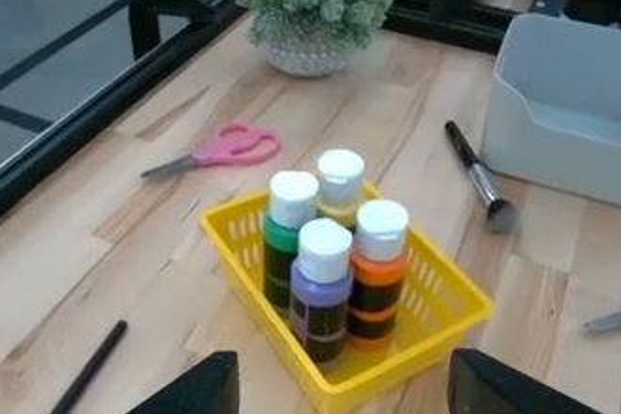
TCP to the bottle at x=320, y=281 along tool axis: 19.5 centimetres
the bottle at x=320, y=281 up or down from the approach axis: down
